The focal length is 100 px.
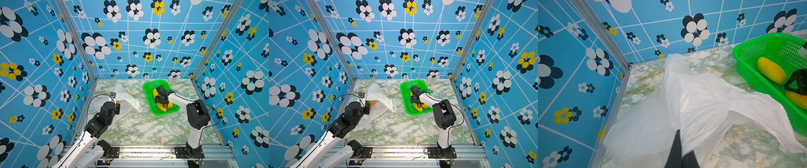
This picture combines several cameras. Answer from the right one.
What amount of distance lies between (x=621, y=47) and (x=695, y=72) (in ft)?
1.47

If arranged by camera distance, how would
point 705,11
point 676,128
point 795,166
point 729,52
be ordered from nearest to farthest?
point 676,128 → point 795,166 → point 705,11 → point 729,52

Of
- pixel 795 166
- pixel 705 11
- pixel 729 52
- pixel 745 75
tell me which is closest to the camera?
pixel 795 166

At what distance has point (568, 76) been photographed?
37.3cm

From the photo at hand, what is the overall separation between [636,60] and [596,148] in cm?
44.7

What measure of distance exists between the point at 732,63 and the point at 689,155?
511mm

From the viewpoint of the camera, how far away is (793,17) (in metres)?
0.47

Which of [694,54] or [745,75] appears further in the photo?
[694,54]

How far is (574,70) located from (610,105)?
0.21m

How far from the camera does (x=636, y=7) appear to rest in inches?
17.62

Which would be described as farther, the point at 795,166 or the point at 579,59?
the point at 579,59

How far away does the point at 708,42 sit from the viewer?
573 mm

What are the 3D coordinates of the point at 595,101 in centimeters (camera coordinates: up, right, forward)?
(-6.6, -32.4, 45.6)

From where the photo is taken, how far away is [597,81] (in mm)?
479

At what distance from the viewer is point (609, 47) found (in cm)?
55.7

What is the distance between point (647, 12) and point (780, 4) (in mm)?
660

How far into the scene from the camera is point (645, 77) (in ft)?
1.80

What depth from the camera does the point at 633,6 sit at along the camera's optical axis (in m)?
0.45

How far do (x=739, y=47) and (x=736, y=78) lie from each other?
0.12 meters

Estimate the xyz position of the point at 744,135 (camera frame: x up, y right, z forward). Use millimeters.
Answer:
(-150, 226, 301)

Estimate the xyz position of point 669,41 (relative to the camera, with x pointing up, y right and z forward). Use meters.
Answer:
(0.234, -0.014, 0.569)

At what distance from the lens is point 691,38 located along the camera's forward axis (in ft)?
1.83

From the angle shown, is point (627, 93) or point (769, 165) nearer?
point (769, 165)
